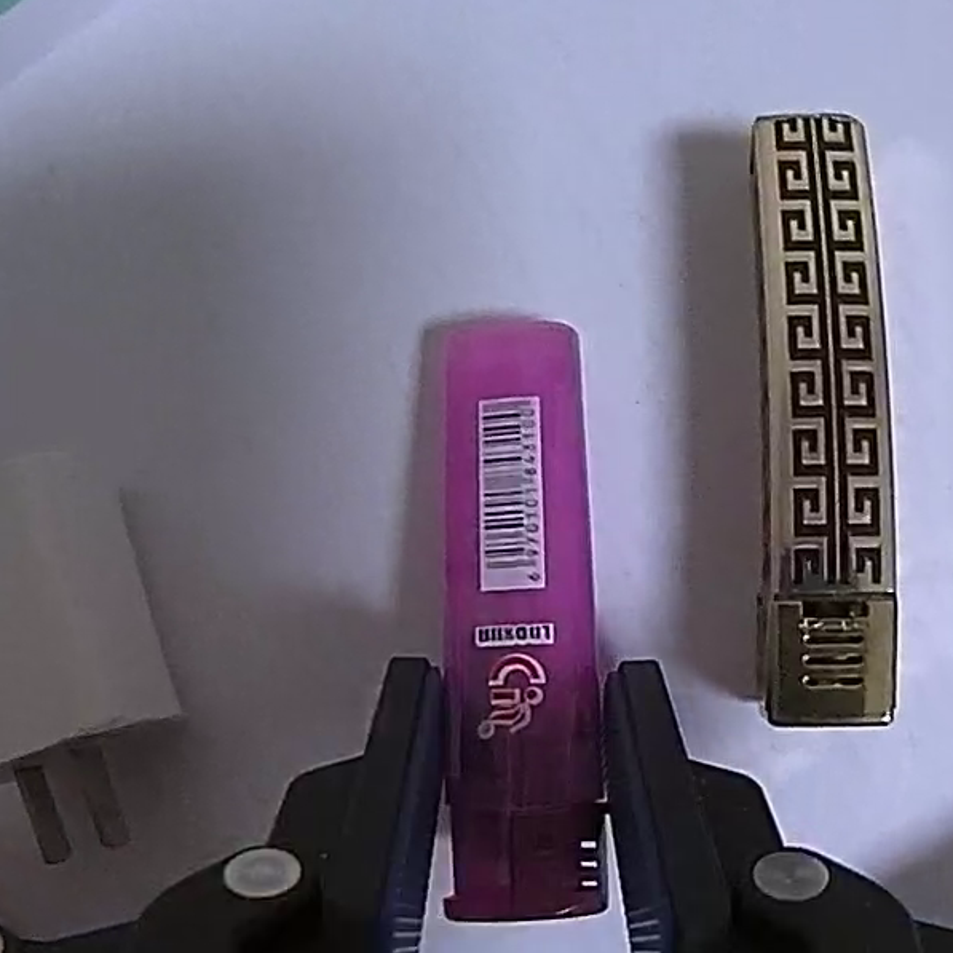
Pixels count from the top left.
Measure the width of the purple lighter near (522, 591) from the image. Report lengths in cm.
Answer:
I'd say 1.9 cm.
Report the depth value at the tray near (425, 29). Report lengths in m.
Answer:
Estimated at 0.162 m.
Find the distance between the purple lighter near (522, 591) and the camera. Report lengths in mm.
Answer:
122 mm or so.
